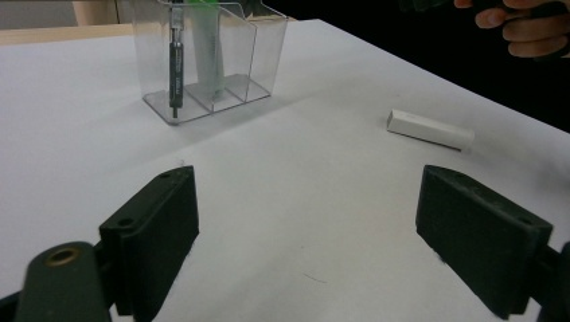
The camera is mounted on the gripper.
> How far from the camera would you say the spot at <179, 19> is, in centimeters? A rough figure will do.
20 centimeters
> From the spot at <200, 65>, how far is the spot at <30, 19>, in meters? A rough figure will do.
1.99 meters
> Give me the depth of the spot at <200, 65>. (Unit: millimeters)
238 millimeters
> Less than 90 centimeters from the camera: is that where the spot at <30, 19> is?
no
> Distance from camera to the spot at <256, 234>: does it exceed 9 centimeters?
yes
